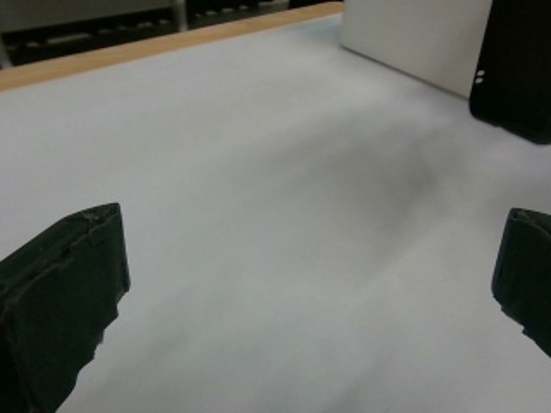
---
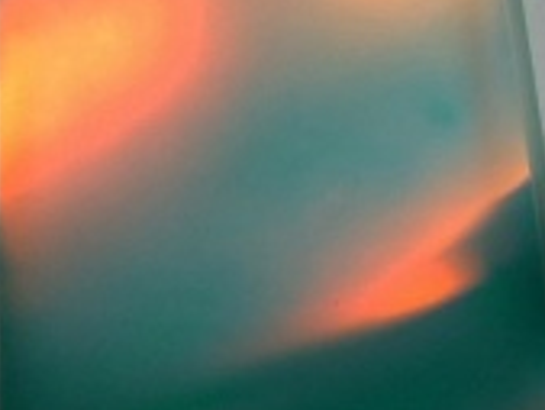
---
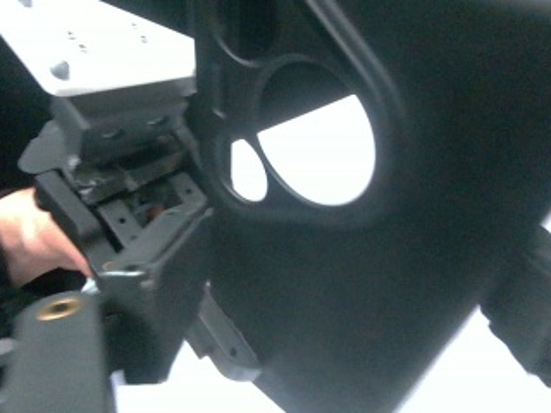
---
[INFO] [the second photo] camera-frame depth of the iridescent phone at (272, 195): 0.087 m
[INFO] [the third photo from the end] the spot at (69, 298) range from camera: 0.069 m
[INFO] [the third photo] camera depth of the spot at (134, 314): 0.073 m
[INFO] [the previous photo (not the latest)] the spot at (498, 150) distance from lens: 0.092 m
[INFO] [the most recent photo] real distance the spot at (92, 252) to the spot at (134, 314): 0.092 m
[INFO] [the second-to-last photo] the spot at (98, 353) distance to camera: 0.082 m
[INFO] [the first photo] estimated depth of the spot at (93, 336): 0.077 m
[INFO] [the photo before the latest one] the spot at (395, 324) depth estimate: 0.087 m
